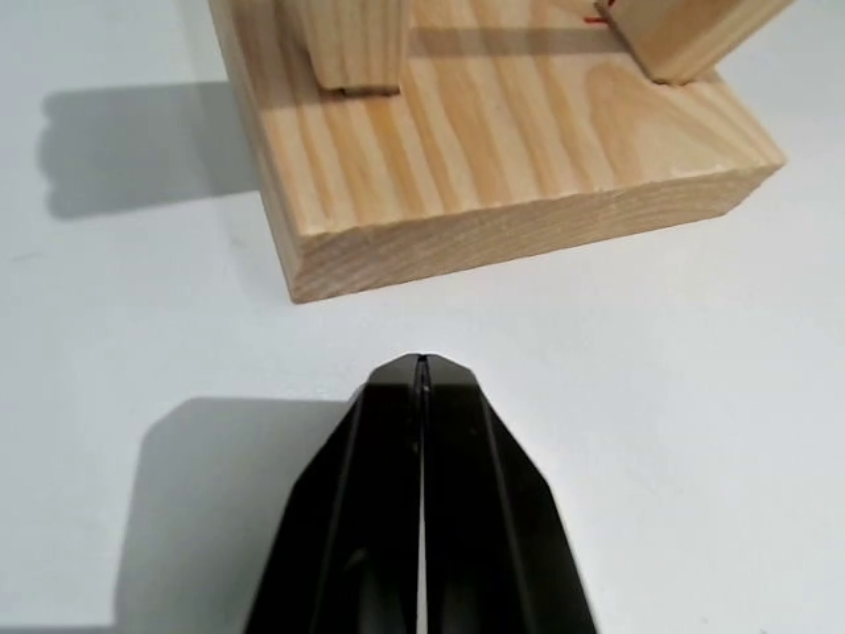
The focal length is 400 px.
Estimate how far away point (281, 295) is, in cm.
10.9
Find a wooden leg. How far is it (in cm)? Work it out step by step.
Location: (353, 38)
Endpoints: (304, 46), (407, 46)
Span in pixels = 407 − 304 = 103 px
Physical span ≈ 2.3 cm
Distance from the camera = focal length × physical span / span in pixels = 400 × 2.3 / 103 = 8.9 cm
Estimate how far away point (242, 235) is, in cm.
11.1
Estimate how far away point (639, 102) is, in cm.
13.0
